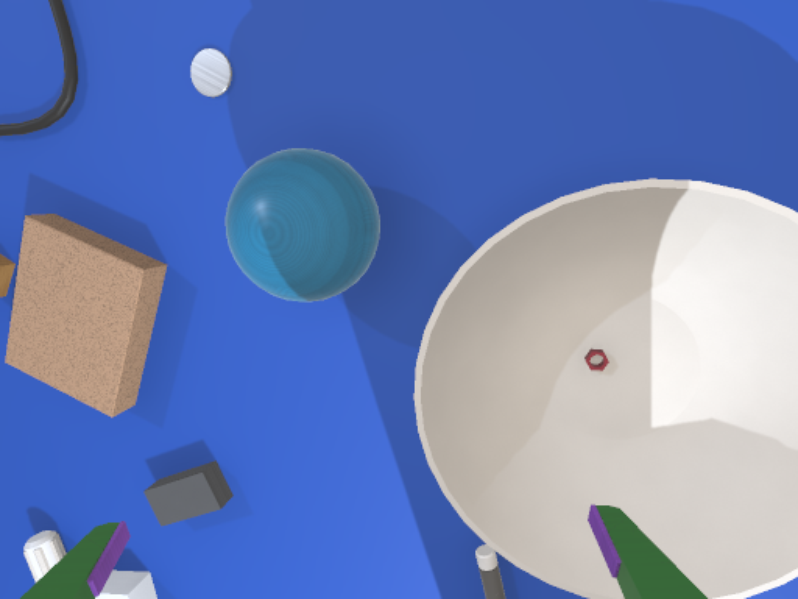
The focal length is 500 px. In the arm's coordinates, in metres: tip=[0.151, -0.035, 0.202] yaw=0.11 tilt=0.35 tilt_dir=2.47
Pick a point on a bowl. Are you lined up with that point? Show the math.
Bowl: pixel (660, 395)
Going straight down, the gripper lands at: (443, 354)
Error right in the picture ≈ 0.103 m
Error up in the picture ≈ -0.030 m
Picture right, in the arm's axes = (cos(yaw), sin(yaw)) = (cos(0.11), sin(0.11)) = (0.994, 0.110)
Picture up, in the arm's axes = (-sin(yaw), cos(yaw)) = (-0.110, 0.994)
Move = error right · picture right + error up · picture up = 0.103 · (0.994, 0.110) + (-0.030) · (-0.110, 0.994) = (0.106, -0.018) m
Target = tip + move = (0.151, -0.035) + (0.106, -0.018) = (0.257, -0.053) m
Length of the move = √(0.106² + (-0.018)²) = 0.108 m
Lined up (within 0.02 m)? 0.108 ≥ 0.02, so no
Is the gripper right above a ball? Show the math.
Ball: pixel (303, 225)
Going straight down, the gripper lands at: (443, 354)
Error right in the picture ≈ -0.052 m
Error up in the picture ≈ 0.062 m
Picture right, in the arm's axes = (cos(yaw), sin(yaw)) = (cos(0.11), sin(0.11)) = (0.994, 0.110)
Picture up, in the arm's axes = (-sin(yaw), cos(yaw)) = (-0.110, 0.994)
Move = error right · picture right + error up · picture up = -0.052 · (0.994, 0.110) + 0.062 · (-0.110, 0.994) = (-0.059, 0.056) m
Target = tip + move = (0.151, -0.035) + (-0.059, 0.056) = (0.092, 0.021) m
Length of the move = √((-0.059)² + 0.056²) = 0.081 m
Lined up (within 0.02 m)? 0.081 ≥ 0.02, so no
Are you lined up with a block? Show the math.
Block: pixel (189, 493)
Going straight down, the gripper lands at: (443, 354)
Error right in the picture ≈ -0.170 m
Error up in the picture ≈ -0.111 m
Picture right, in the arm's axes = (cos(yaw), sin(yaw)) = (cos(0.11), sin(0.11)) = (0.994, 0.110)
Picture up, in the arm's axes = (-sin(yaw), cos(yaw)) = (-0.110, 0.994)
Move = error right · picture right + error up · picture up = -0.170 · (0.994, 0.110) + (-0.111) · (-0.110, 0.994) = (-0.157, -0.129) m
Target = tip + move = (0.151, -0.035) + (-0.157, -0.129) = (-0.006, -0.164) m
Length of the move = √((-0.157)² + (-0.129)²) = 0.203 m
Lined up (within 0.02 m)? 0.203 ≥ 0.02, so no
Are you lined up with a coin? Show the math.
Coin: pixel (211, 72)
Going straight down, the gripper lands at: (443, 354)
Error right in the picture ≈ -0.131 m
Error up in the picture ≈ 0.141 m
Picture right, in the arm's axes = (cos(yaw), sin(yaw)) = (cos(0.11), sin(0.11)) = (0.994, 0.110)
Picture up, in the arm's axes = (-sin(yaw), cos(yaw)) = (-0.110, 0.994)
Move = error right · picture right + error up · picture up = -0.131 · (0.994, 0.110) + 0.141 · (-0.110, 0.994) = (-0.146, 0.126) m
Target = tip + move = (0.151, -0.035) + (-0.146, 0.126) = (0.005, 0.091) m
Length of the move = √((-0.146)² + 0.126²) = 0.193 m
Lined up (within 0.02 m)? 0.193 ≥ 0.02, so no
